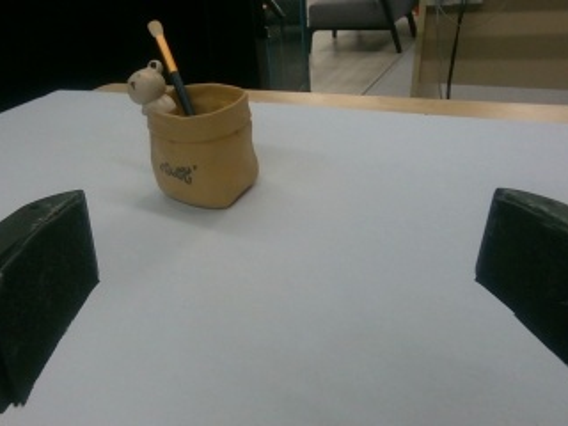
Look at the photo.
In this image, is the spot at pixel (x=102, y=102) over 10 in away from the camera? Reply YES or NO. YES
how far the spot at pixel (x=323, y=70) from the spot at pixel (x=375, y=291)
[inches] 119.4 in
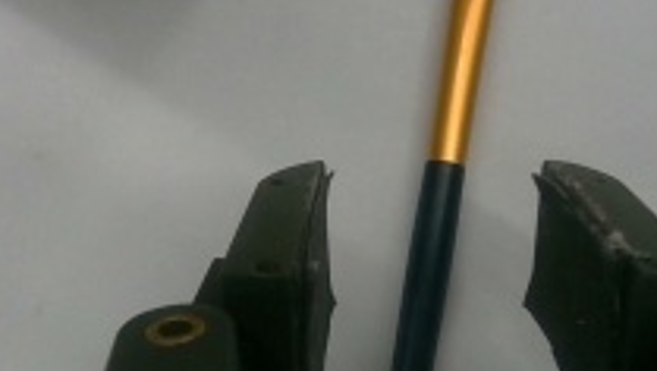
In this image, is the spot at pixel (x=630, y=158) over 3 in away from the camera? Reply YES or NO. YES
how far the spot at pixel (x=136, y=152) from the spot at pixel (x=306, y=7)
[inches] 1.7 in
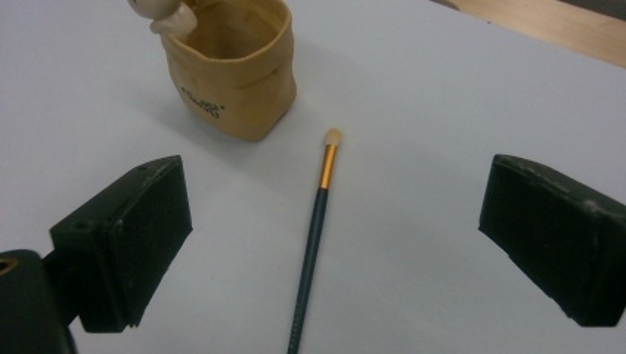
In this image, is the spot at pixel (x=340, y=198) over 5 in away from the camera? Reply YES or NO. YES
how far the spot at pixel (x=61, y=139) from the spot at pixel (x=390, y=162)
[inches] 9.5 in
